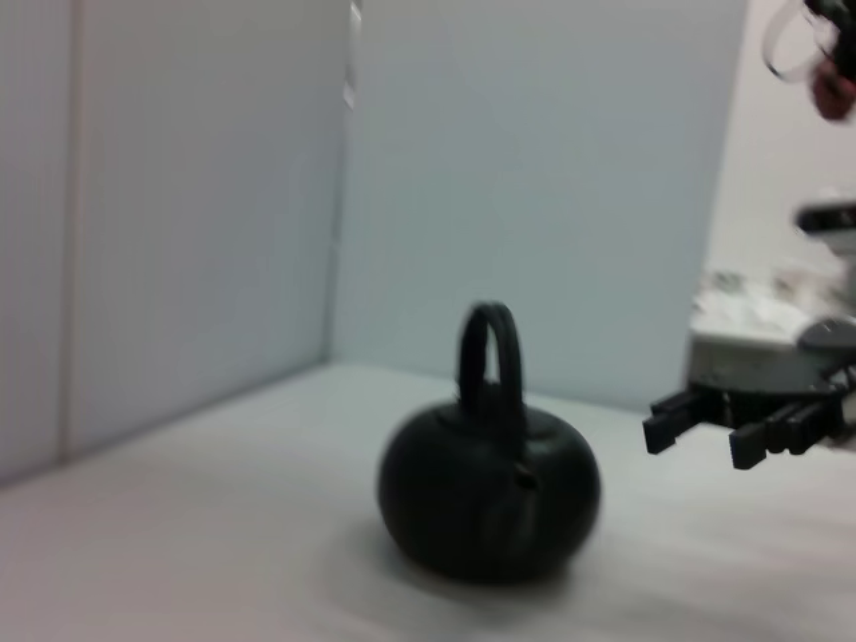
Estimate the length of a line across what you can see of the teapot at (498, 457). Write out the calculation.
Real size: about 11.3 cm
Edge pixels: (422, 410), (595, 518)
Size in pixels = sqrt((595 - 422)^2 + (518 - 410)^2) = 204 px
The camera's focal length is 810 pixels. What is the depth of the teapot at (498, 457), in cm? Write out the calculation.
Distance from the camera = focal length * real size / size in pixels = 810 * 11.3 / 204 = 44.9 cm
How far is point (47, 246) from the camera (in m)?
0.541
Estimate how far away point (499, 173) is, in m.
0.884
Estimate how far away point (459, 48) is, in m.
0.880
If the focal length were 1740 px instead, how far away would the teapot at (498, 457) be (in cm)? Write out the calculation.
Distance from the camera = focal length * real size / size in pixels = 1740 * 11.3 / 204 = 96.4 cm
